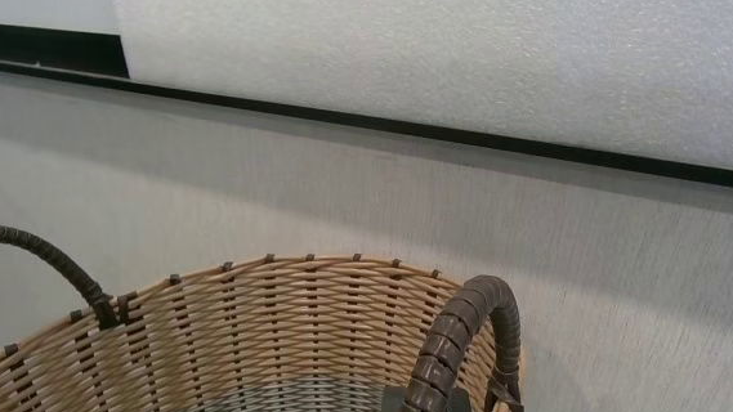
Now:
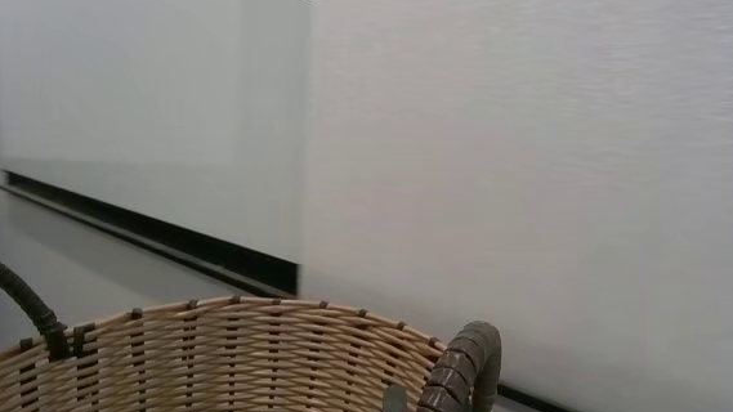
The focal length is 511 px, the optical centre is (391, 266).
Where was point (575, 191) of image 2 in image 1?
out of view
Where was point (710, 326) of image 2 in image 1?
out of view
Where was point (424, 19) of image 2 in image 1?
out of view
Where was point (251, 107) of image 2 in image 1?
out of view
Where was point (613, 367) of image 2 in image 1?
[704, 98]
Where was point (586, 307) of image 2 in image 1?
[672, 12]
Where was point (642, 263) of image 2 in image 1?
out of view
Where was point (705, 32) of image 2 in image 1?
out of view
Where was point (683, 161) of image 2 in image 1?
out of view
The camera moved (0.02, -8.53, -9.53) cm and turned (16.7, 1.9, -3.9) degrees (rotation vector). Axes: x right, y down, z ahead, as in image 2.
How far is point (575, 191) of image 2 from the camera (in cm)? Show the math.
Same point in image 1: out of view, so can't triangulate
Estimated depth ≈ 43.4 cm
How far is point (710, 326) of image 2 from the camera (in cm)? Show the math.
Same point in image 1: out of view, so can't triangulate
Estimated depth ≈ 40.2 cm
